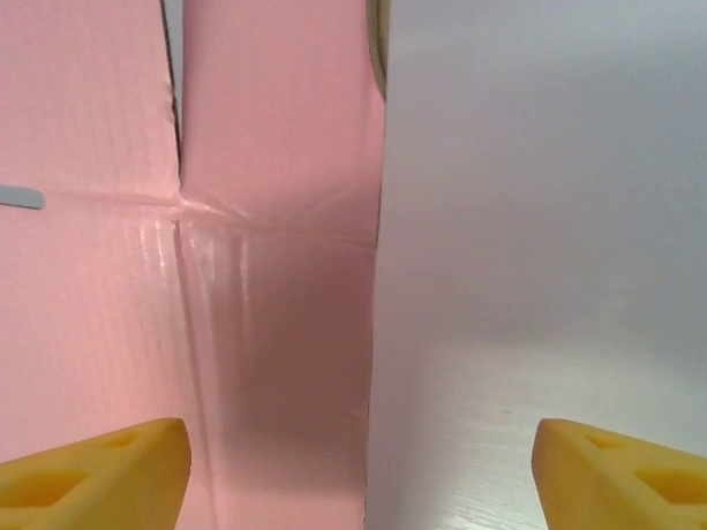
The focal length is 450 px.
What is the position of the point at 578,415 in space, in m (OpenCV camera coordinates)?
(0.059, 0.040, 0.117)

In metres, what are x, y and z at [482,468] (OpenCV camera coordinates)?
(0.038, 0.059, 0.130)

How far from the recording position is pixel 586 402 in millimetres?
116

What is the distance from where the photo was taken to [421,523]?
0.453 feet

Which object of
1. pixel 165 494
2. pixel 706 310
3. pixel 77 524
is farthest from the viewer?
pixel 706 310

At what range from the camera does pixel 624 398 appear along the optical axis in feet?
0.367

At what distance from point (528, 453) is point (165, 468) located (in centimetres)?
9.4

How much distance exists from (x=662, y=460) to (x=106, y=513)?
3.40 inches

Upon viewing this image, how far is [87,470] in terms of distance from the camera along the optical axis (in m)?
0.070

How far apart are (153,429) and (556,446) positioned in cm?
7.5

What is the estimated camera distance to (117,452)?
0.075m

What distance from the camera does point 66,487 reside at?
0.071m

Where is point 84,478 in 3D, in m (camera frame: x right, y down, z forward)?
(-0.041, 0.033, 0.069)

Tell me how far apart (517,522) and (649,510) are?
0.082m

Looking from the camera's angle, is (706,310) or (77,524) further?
(706,310)

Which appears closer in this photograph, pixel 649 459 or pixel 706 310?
pixel 649 459

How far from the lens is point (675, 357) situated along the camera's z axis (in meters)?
0.106

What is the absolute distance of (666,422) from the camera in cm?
10.8

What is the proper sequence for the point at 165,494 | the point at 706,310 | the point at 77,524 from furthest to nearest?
the point at 706,310 > the point at 165,494 > the point at 77,524

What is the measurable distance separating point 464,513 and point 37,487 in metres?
0.113

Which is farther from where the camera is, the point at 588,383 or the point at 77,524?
the point at 588,383

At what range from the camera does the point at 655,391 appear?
109 mm
